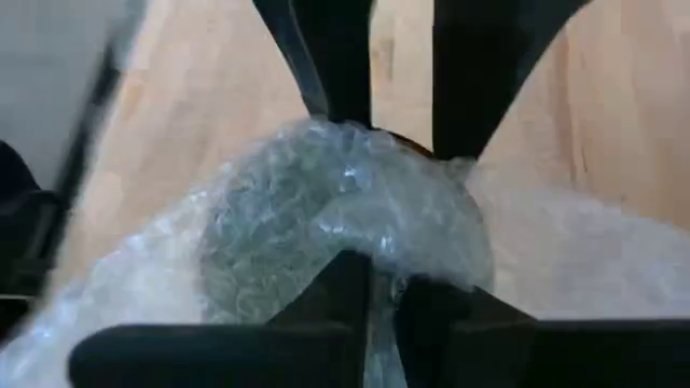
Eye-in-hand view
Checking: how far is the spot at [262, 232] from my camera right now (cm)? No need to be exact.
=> 10 cm
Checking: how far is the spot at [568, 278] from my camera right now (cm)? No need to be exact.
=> 21 cm
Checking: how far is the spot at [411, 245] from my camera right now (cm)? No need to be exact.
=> 9 cm
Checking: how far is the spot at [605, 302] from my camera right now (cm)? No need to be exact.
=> 20 cm
